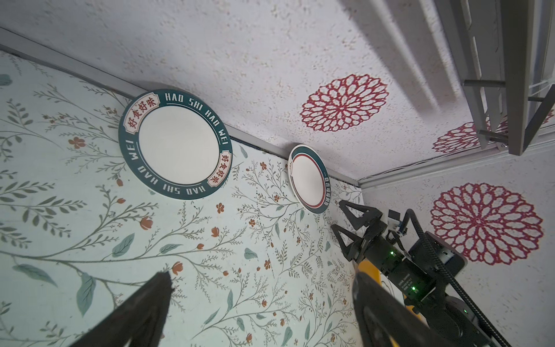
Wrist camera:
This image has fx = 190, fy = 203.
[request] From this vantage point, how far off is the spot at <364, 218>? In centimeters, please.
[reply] I'd estimate 41.5 cm.
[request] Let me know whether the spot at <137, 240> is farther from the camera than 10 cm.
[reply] yep
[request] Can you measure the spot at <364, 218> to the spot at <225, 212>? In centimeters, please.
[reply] Straight line: 29.4 cm.
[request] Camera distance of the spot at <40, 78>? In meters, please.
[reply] Estimated at 0.241 m.
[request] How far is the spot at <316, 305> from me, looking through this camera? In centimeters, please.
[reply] About 43.4 cm from the camera.
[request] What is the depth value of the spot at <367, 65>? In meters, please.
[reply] Approximately 0.317 m.
